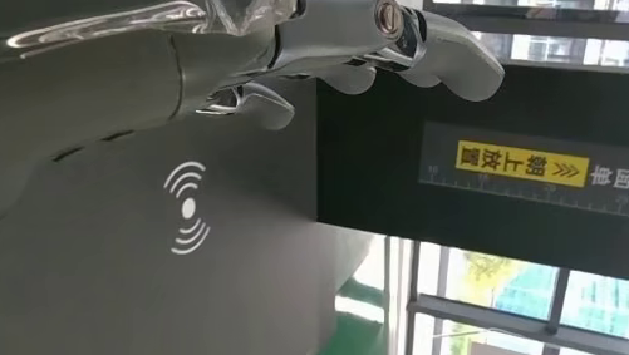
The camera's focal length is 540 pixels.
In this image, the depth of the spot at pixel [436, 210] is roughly 42.9 cm.
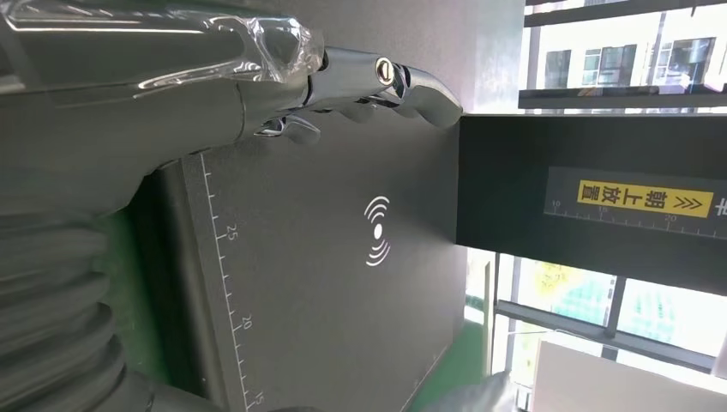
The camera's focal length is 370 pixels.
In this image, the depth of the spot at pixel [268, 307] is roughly 20.4 cm.
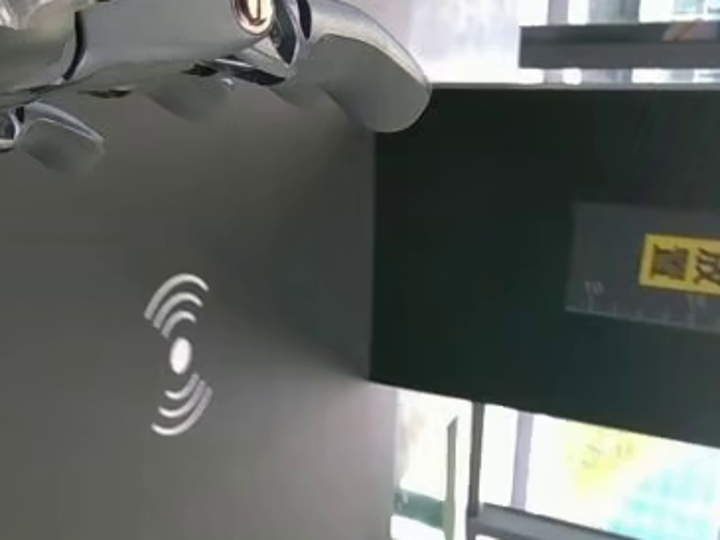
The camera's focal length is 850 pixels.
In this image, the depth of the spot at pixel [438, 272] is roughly 41.5 cm.
